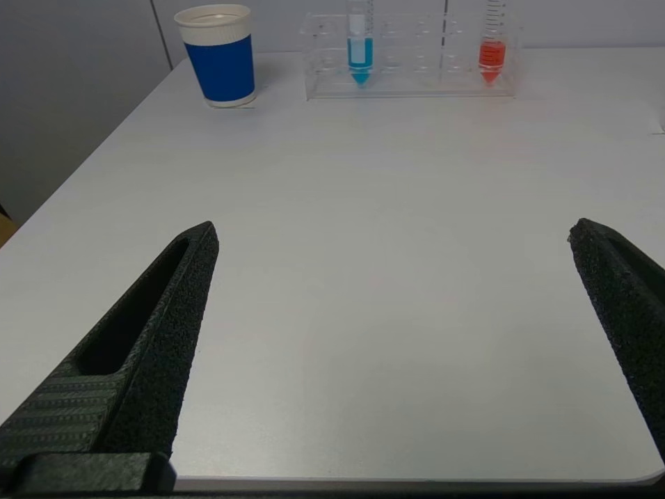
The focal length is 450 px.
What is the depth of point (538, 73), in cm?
56.6
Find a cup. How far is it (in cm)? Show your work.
Pixel: (215, 25)
Edge pixels: (190, 58), (252, 54)
Apparent span = sqrt((252 - 190)^2 + (58 - 54)^2) = 62 px
Actual span ≈ 6.5 cm
Distance = focal length * actual span / apparent span = 450 * 6.5 / 62 = 47.2 cm
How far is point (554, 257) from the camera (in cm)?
31.3
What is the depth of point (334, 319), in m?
0.277
